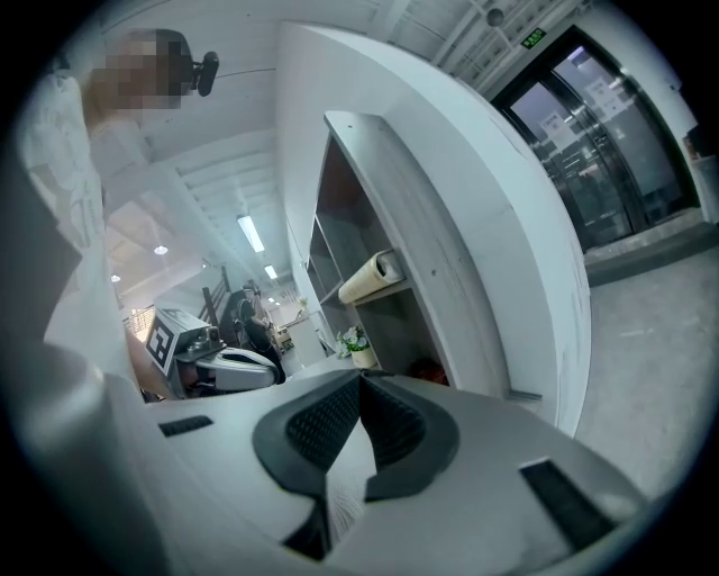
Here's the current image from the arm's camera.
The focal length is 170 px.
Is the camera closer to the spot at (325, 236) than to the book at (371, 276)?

nope

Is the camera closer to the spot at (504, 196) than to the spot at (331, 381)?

nope

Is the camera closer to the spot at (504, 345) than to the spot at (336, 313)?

yep

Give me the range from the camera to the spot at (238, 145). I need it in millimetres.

about 1317 mm

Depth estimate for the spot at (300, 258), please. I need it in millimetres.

about 2160 mm

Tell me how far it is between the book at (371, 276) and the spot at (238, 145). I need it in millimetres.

about 2314 mm

